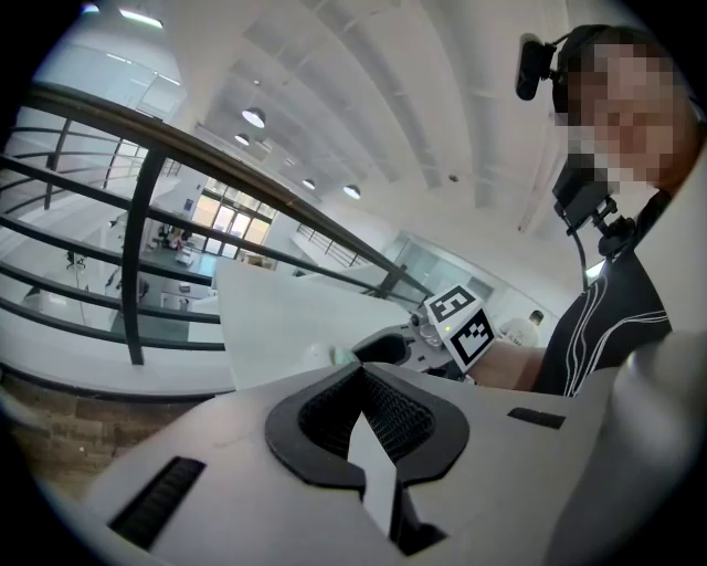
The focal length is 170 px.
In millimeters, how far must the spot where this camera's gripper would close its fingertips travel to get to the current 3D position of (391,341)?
150

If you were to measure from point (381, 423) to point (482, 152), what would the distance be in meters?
3.953

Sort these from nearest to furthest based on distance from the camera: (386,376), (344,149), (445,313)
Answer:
(386,376), (445,313), (344,149)

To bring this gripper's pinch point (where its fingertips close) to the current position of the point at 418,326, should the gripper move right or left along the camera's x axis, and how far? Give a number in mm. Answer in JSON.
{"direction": "right", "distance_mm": 77}

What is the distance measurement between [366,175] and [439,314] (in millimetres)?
6704

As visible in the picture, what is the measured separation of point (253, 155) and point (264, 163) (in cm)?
58.6

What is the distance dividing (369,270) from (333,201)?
4.612 meters

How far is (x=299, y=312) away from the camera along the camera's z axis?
421 millimetres

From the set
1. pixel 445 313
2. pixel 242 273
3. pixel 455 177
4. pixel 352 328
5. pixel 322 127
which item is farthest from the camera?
pixel 322 127

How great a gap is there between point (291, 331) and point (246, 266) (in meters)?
0.264

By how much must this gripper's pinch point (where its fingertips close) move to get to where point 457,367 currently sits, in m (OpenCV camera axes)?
(0.111, 0.047, 0.056)

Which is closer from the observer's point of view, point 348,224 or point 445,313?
point 445,313

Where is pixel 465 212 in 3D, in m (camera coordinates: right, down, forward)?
(2.920, -1.859, 3.832)

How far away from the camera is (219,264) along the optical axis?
0.350 meters

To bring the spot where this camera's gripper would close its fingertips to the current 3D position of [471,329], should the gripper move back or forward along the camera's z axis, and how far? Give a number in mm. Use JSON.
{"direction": "forward", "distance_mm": 48}

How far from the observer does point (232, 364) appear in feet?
0.595

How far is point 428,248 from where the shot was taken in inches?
229.18

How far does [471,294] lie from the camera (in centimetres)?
17.6

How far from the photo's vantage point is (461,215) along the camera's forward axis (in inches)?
153.69

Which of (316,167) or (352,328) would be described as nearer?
(352,328)

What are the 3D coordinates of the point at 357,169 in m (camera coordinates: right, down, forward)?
(0.025, -4.086, 5.402)

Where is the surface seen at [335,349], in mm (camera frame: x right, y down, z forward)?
(-29, 91, 213)

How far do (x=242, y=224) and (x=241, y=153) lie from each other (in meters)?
2.896

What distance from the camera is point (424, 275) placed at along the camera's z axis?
593.2 cm

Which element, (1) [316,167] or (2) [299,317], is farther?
(1) [316,167]

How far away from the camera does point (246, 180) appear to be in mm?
410

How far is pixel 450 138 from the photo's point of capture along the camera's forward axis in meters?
2.416
